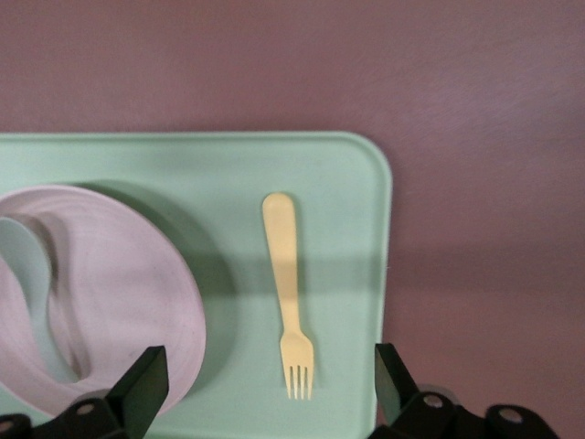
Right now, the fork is 9.7cm from the gripper tips.
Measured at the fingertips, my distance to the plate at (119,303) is 17.3cm.
